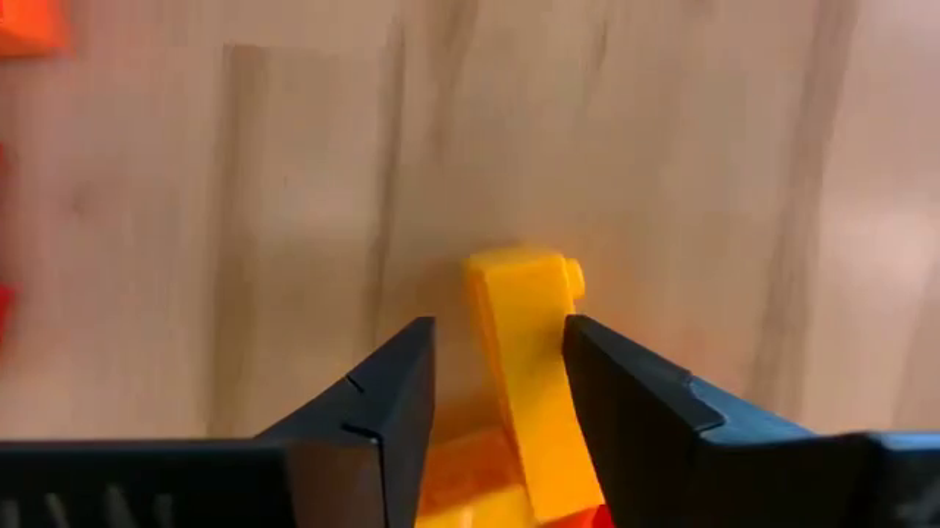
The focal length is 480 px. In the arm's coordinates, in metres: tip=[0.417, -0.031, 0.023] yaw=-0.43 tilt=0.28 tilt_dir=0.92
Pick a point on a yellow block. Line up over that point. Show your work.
Yellow block: pixel (525, 368)
Going straight down, the gripper lands at: (512, 340)
Offset right in the image ≈ 0.002 m
Offset up in the image ≈ -0.007 m
Image right, in the arm's axes = (cos(yaw), sin(yaw)) = (cos(-0.43), sin(-0.43)) = (0.909, -0.417)
Image up, in the arm's axes = (-sin(yaw), cos(yaw)) = (0.417, 0.909)
Move = offset right · image right + offset up · image up = 0.002 · (0.909, -0.417) + (-0.007) · (0.417, 0.909) = (-0.001, -0.007) m
New position = tip + move = (0.417, -0.031) + (-0.001, -0.007) = (0.416, -0.038) m
Length of the move = √((-0.001)² + (-0.007)²) = 0.007 m
Lined up before moving (within 0.02 m)? 0.007 < 0.02, so yes
